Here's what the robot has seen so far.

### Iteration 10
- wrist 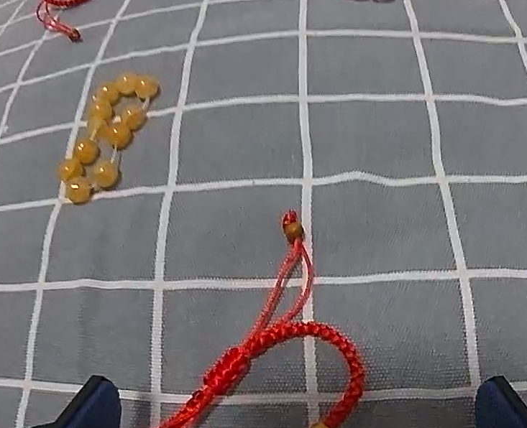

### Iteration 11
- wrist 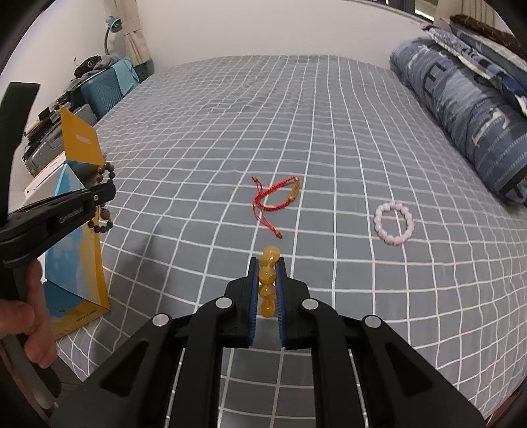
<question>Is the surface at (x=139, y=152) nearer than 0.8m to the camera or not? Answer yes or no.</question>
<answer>yes</answer>
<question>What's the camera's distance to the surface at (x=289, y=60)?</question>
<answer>I'd estimate 0.775m.</answer>
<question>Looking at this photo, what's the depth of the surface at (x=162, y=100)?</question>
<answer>About 0.654m from the camera.</answer>
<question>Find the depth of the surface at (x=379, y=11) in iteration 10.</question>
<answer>About 0.188m from the camera.</answer>
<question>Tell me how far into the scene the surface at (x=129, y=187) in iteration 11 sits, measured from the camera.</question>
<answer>Depth: 0.327m.</answer>
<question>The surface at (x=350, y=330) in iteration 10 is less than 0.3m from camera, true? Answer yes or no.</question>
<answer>yes</answer>
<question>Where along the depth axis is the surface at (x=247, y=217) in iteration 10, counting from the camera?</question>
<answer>Maybe 0.150m.</answer>
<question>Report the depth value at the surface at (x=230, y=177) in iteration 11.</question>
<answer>The camera is 0.328m from the surface at (x=230, y=177) in iteration 11.</answer>
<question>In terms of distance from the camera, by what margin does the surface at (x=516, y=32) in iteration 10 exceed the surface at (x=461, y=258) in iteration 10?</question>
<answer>Around 0.041m, I think.</answer>
